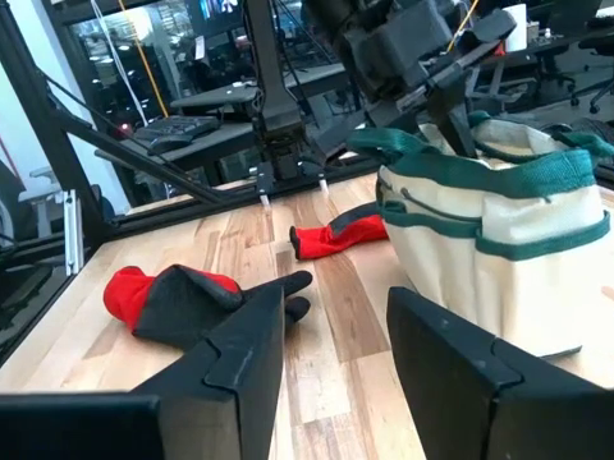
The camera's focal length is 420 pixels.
[request] Need the vertical delta between the gripper's pointing axis and the glove at (172, 306) in end-effector coordinates. Report lengths in m. Digits only. Positive means up.
[reply] -0.166
[request] how much further does the gripper need to advance to be level with the glove at (172, 306)
Report lengths in m. Digits only.
[reply] 0.275
[request] Distance the end effector must still advance to draw level with the bag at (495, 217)? Report lengths in m. Digits only.
[reply] 0.132
[request] how much do we shift the wrist sideways to center the fingers on the bag
Report lengths in m. Digits only. Positive means left.
[reply] -0.103
[request] how much to nudge the hand left or right for the glove at (172, 306)
Report lengths in m. Digits only. Use signs: + is left.
[reply] 0.144
